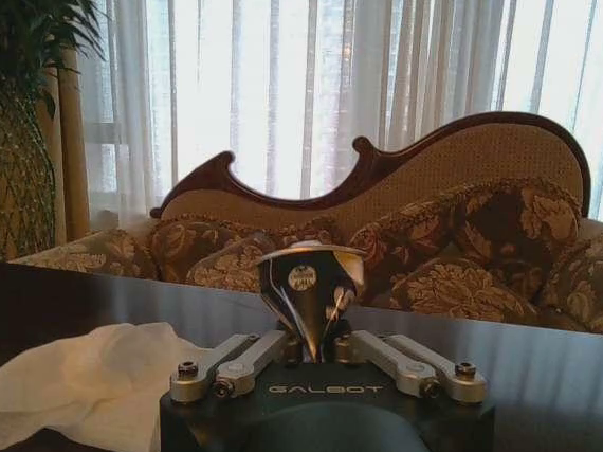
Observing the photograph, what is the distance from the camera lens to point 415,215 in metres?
1.370

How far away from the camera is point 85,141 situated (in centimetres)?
245.2

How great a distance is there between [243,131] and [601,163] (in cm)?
177.7

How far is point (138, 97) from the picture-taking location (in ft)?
7.729

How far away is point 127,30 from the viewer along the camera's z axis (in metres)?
2.293

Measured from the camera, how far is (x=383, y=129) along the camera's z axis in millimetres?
2143

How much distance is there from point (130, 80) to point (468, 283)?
2110 mm

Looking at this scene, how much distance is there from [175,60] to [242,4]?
1.555 feet

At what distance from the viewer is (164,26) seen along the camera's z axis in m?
2.249

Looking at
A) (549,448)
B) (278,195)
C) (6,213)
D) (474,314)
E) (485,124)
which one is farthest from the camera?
(278,195)

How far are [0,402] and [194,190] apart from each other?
1.569 m

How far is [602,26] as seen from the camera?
1893 millimetres

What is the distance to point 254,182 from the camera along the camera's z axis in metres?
2.305

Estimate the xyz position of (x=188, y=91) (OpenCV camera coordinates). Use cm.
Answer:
(-62.4, -74.5, 228.8)

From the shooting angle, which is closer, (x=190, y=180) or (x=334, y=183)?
(x=190, y=180)

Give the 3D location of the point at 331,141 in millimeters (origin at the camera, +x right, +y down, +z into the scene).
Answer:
(159, -446, 2199)

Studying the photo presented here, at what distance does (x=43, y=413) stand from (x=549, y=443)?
0.285 metres

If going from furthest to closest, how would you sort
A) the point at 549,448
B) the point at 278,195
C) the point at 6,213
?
the point at 278,195, the point at 6,213, the point at 549,448

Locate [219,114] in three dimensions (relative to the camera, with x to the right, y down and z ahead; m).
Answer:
(-0.451, -0.612, 2.280)

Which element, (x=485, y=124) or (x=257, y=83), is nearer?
(x=485, y=124)

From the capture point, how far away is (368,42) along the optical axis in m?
2.079

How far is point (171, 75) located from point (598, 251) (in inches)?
83.23

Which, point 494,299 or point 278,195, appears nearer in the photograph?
point 494,299
